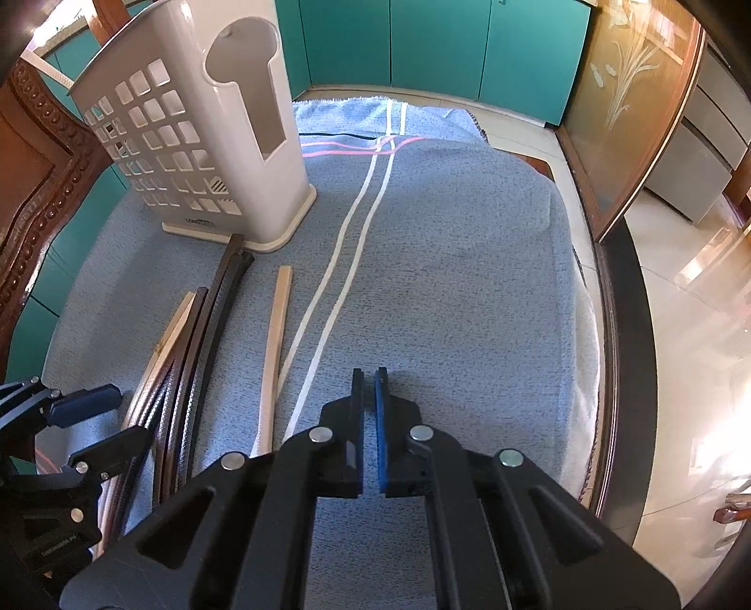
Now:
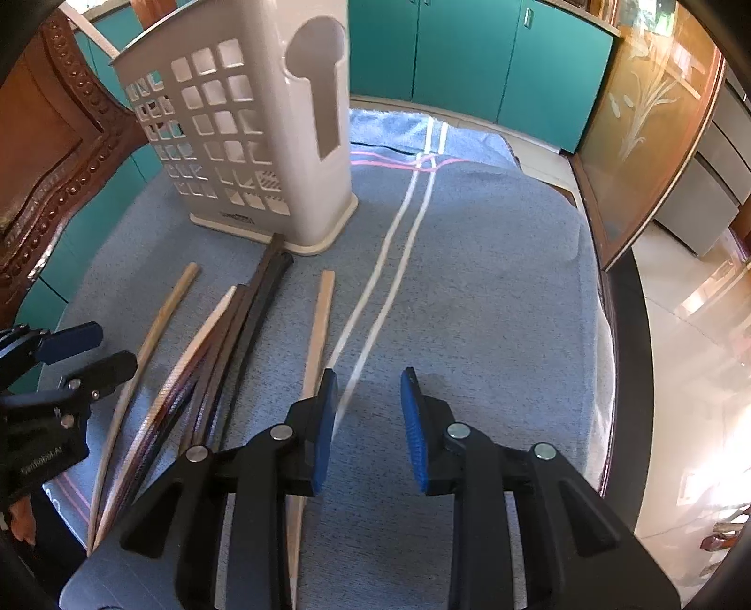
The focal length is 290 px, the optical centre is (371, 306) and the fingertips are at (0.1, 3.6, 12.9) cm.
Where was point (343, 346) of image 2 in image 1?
[301, 340]
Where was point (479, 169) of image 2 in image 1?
[437, 146]
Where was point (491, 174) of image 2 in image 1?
[450, 150]
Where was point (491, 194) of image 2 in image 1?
[451, 171]
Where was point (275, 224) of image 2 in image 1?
[233, 225]
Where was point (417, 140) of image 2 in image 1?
[378, 124]
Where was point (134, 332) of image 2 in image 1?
[120, 346]
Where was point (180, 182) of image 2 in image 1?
[146, 194]
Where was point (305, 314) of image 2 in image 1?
[265, 311]
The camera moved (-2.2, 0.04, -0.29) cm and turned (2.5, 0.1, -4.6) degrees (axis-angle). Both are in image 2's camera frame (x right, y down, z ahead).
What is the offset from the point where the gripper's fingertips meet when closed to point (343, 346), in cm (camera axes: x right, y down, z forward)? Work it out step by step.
In image 1: (301, 340)
Lens distortion: small
Without the rotation = (301, 340) rotated by (-2.5, -0.1, 4.6) degrees = (297, 347)
Shift in x = 297 - 343 = -46 px
Pixels from centre = 297 - 371 = -74 px
Depth = (focal length * move right - pixels from centre * move ahead) / shift = (290 * (-2.2) - (-74) * (-0.29)) / (-46) = (-638 - 21.46) / (-46) = -659.46 / (-46) = 14.3 cm
Right of the camera = (x - centre x) * depth / focal length = (343 - 371) * 14.3 / 290 = -1.4 cm
Down from the camera = (y - centre y) * depth / focal length = (346 - 306) * 14.3 / 290 = 2.0 cm
From the fingertips = (right, down, depth) - fingertips = (-1.4, 2.0, 14.3) - (0.1, 3.6, 12.9) = (-1.5, -1.6, 1.4) cm
Is that point where the fingertips would close? no
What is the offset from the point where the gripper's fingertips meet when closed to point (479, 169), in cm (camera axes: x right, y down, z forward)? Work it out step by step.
In image 1: (437, 146)
Lens distortion: too large to triangulate
Estimated depth ~ 18.5 cm
Right of the camera ~ 8.0 cm
Down from the camera ~ -10.1 cm
From the fingertips = (right, down, depth) - fingertips = (8.0, -10.1, 18.5) - (0.1, 3.6, 12.9) = (7.9, -13.7, 5.6) cm
Is that point where the fingertips would close? no
